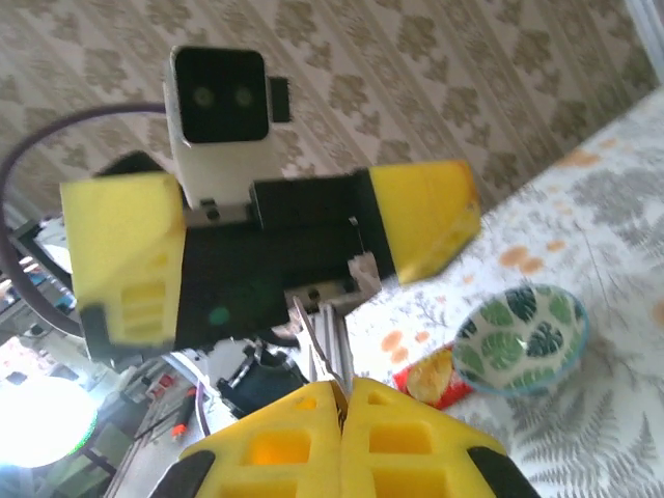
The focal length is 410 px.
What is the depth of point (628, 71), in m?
0.68
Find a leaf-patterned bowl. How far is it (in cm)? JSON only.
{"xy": [519, 336], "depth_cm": 40.4}
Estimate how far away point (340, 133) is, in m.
0.69
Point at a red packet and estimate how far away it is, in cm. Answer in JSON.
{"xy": [436, 377], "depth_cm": 43.9}
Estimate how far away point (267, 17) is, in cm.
62.4
